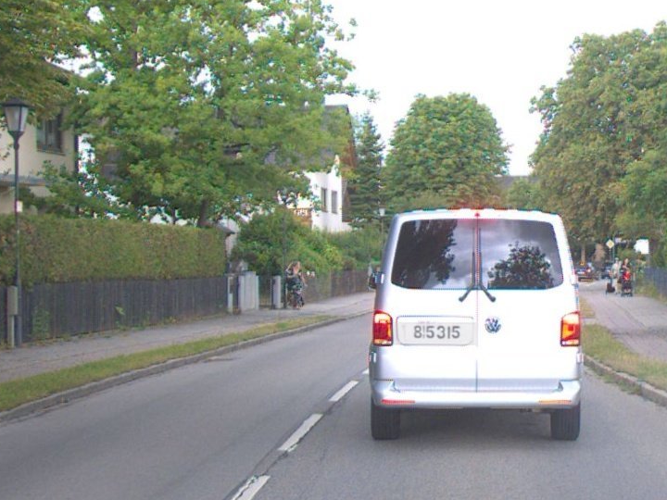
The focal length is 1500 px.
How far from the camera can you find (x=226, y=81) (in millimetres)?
39231

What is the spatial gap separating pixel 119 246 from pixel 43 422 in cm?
1642

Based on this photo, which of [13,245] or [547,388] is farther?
[13,245]

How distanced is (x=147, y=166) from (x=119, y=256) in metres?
6.85

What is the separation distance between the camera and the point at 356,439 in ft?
44.8

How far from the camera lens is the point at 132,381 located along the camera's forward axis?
72.9 ft

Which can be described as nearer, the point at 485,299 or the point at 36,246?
the point at 485,299

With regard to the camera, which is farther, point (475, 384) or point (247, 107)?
point (247, 107)

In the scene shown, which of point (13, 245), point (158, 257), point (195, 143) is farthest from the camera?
point (195, 143)

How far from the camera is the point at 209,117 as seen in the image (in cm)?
3961

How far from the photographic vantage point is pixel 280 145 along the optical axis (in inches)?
1668

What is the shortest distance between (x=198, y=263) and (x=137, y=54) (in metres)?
5.39

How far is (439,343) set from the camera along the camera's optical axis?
1228cm

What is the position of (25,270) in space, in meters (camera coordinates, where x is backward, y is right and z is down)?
(-27.75, -5.45, 0.37)

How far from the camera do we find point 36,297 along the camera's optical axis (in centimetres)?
2851

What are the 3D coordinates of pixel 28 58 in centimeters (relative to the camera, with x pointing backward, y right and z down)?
(-2851, -555, -335)

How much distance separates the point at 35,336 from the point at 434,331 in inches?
679

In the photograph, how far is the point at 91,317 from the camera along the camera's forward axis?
3147 centimetres

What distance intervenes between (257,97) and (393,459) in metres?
27.8

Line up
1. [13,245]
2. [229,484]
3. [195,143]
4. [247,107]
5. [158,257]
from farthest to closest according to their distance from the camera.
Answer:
[195,143] > [247,107] > [158,257] > [13,245] > [229,484]

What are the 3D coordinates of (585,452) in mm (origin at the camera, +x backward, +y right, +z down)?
(-12421, 2112, 1627)

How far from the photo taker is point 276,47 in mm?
39500

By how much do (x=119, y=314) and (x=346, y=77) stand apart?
12.2 meters
